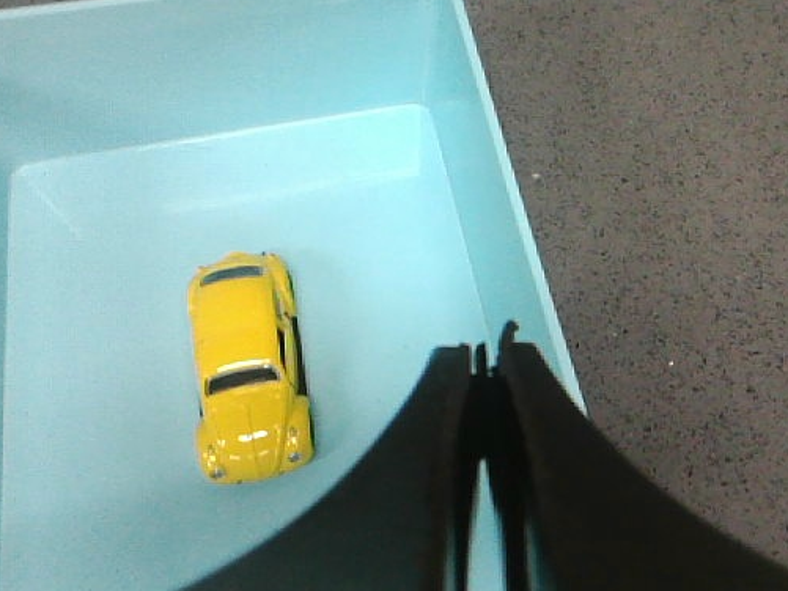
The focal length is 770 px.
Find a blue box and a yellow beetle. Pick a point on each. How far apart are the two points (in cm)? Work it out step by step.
Blue box: pixel (301, 117), depth: about 43.1 cm
Yellow beetle: pixel (255, 428), depth: about 32.7 cm
Gap across the image: about 14.5 cm
Depth gap = 43.1 - 32.7 = 10.4 cm
Total distance = sqrt(gap across the image^2 + depth gap^2) = sqrt(14.5^2 + 10.4^2) = 17.8 cm
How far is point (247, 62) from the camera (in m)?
0.381
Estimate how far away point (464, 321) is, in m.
0.385
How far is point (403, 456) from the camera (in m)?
0.084
